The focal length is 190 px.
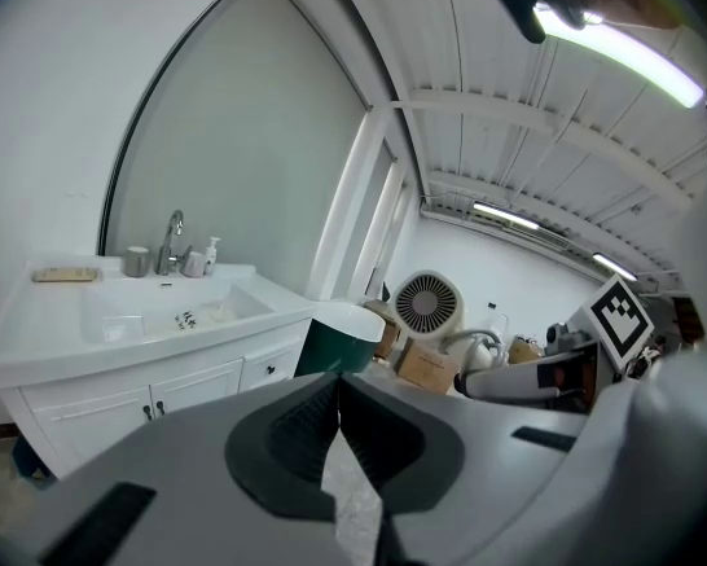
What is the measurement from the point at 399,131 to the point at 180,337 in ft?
9.335

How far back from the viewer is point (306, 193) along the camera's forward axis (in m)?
1.412

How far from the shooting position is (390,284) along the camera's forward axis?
408.8 centimetres

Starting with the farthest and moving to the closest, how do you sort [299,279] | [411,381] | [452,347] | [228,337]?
[411,381] → [299,279] → [228,337] → [452,347]

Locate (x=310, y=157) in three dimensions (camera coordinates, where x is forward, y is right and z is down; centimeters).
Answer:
(129.5, -31.3, -95.3)

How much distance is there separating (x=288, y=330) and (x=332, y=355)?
1.629 feet

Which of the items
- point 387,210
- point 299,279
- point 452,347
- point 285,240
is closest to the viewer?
point 452,347

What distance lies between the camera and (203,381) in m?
0.435

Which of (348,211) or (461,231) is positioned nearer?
(348,211)

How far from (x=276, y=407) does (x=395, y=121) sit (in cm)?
274.3

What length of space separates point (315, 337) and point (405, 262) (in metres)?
3.821

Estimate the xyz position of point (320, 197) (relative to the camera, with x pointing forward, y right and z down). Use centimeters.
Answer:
(159.1, -27.8, -74.5)

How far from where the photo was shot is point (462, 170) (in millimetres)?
2809

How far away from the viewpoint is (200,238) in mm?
820

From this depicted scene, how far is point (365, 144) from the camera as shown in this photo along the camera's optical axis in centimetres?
169.4

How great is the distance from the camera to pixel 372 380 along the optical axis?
10.6cm

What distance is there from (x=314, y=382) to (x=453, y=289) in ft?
0.478

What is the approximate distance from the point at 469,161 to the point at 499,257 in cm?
240.6

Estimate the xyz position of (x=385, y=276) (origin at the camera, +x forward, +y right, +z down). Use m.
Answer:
(3.478, 0.568, -0.115)

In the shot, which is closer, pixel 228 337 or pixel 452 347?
pixel 452 347

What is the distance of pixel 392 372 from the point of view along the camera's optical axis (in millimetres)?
2094

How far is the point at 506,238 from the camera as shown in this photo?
12.170 feet

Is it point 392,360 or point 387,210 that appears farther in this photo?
point 387,210
